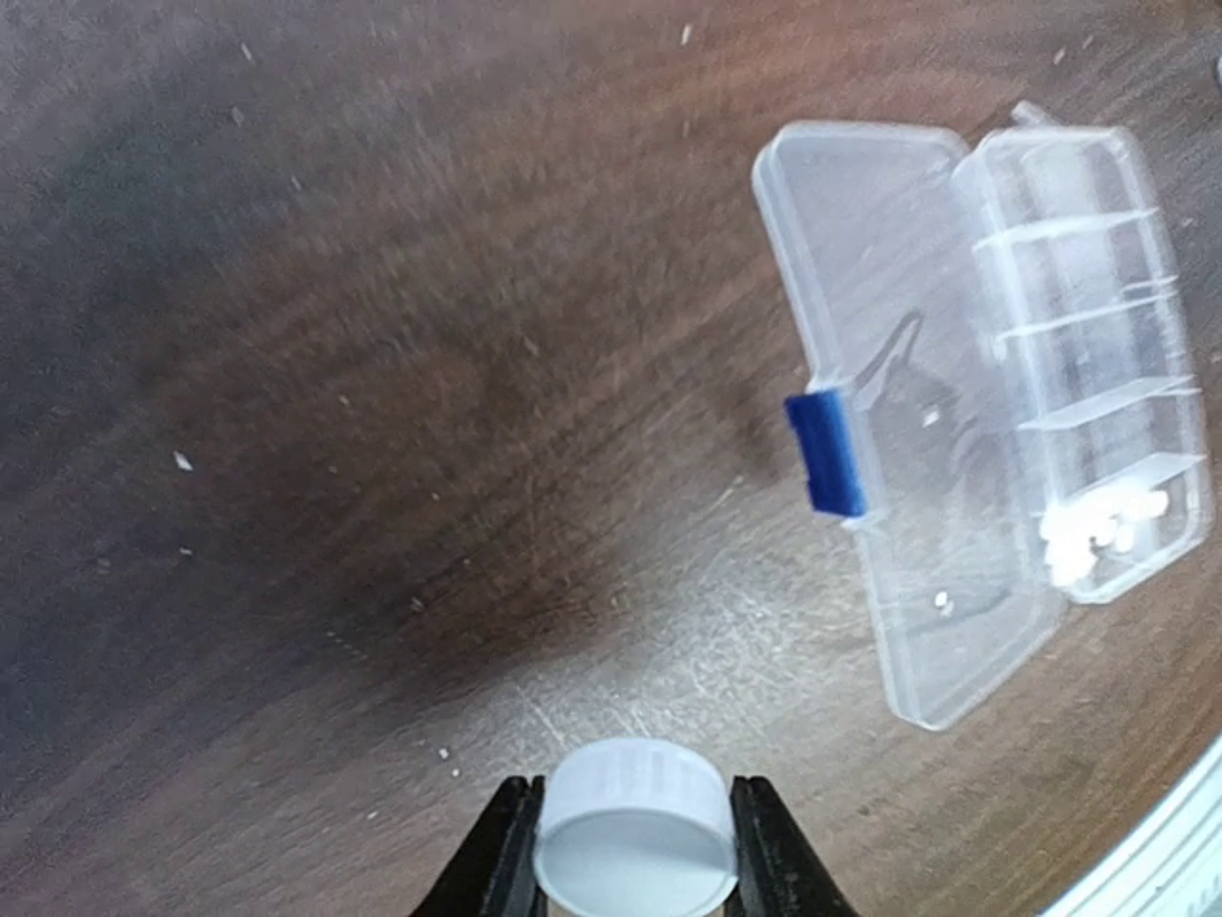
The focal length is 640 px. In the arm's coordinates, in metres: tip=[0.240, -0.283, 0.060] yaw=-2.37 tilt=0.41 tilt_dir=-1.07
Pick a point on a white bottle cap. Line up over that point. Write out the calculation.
White bottle cap: at (634, 841)
Spot straight below the gripper: (635, 811)
Offset right in the picture ~ -0.002 m
Offset up in the picture ~ 0.006 m, ignoring height (the point only appears below the landing spot because of the viewpoint)
Picture right, in the arm's axes = (cos(yaw), sin(yaw)) = (cos(-2.37), sin(-2.37)) = (-0.717, -0.697)
Picture up, in the arm's axes = (-sin(yaw), cos(yaw)) = (0.697, -0.717)
Move = offset right * picture right + offset up * picture up = -0.002 * (-0.717, -0.697) + 0.006 * (0.697, -0.717) = (0.006, -0.003) m
Target = tip + move = (0.240, -0.283) + (0.006, -0.003) = (0.246, -0.286) m
Distance to move = sqrt(0.006**2 + (-0.003)**2) = 0.007 m
Lined up already (within 0.02 m)? 0.007 < 0.02, so yes
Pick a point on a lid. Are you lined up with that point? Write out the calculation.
Lid: at (871, 228)
Spot straight below the gripper: (635, 811)
Offset right in the picture ~ 0.063 m
Offset up in the picture ~ 0.112 m
Picture right, in the arm's axes = (cos(yaw), sin(yaw)) = (cos(-2.37), sin(-2.37)) = (-0.717, -0.697)
Picture up, in the arm's axes = (-sin(yaw), cos(yaw)) = (0.697, -0.717)
Move = offset right * picture right + offset up * picture up = 0.063 * (-0.717, -0.697) + 0.112 * (0.697, -0.717) = (0.033, -0.124) m
Target = tip + move = (0.240, -0.283) + (0.033, -0.124) = (0.273, -0.407) m
Distance to move = sqrt(0.033**2 + (-0.124)**2) = 0.128 m
Lined up (within 0.02 m)? 0.128 >= 0.02, so no
